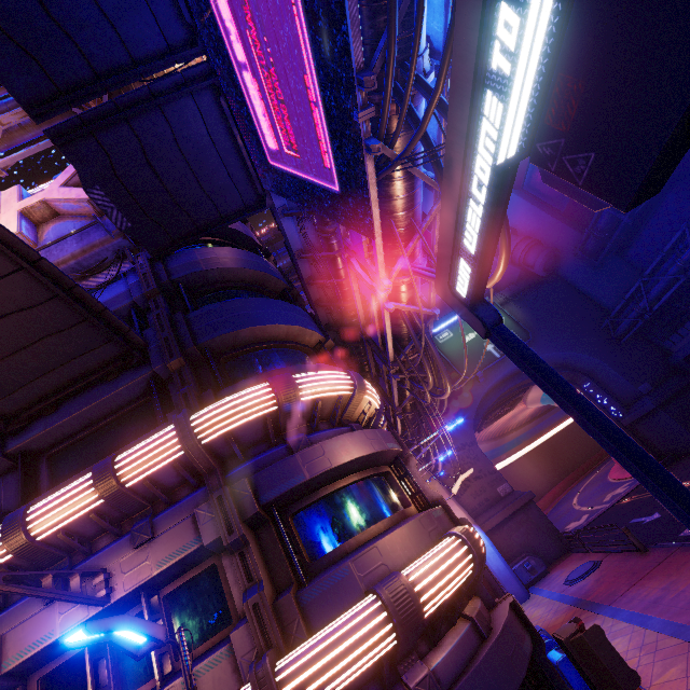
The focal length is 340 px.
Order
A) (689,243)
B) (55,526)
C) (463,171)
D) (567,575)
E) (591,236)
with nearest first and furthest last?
1. (463,171)
2. (55,526)
3. (567,575)
4. (689,243)
5. (591,236)

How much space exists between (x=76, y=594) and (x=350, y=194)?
9345 millimetres

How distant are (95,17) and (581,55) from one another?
972 cm

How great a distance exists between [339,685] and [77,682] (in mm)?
5470

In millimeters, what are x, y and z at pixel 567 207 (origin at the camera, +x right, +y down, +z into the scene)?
(21598, -13335, 33469)

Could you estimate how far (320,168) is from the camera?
796 centimetres

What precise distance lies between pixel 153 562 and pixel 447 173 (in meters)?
8.37

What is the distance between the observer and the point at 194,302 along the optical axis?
11156 millimetres

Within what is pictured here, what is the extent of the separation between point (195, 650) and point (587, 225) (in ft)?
133

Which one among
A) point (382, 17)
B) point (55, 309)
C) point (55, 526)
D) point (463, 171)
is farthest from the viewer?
point (55, 309)

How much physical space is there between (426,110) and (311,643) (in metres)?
8.08

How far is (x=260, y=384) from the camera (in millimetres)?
8055

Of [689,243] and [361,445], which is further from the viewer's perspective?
[689,243]

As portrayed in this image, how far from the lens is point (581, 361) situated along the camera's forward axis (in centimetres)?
3070

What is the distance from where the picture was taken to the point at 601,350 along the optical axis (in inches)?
1172

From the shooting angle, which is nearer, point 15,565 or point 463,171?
point 463,171

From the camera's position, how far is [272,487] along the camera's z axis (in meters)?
7.20

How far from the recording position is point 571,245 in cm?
3331

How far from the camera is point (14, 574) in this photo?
208 inches

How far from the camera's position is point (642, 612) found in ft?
35.6

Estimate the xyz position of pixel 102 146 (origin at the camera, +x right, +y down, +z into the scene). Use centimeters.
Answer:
(-600, -493, 855)

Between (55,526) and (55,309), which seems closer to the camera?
(55,526)

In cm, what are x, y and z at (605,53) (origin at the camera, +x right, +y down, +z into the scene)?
(133, -149, 177)
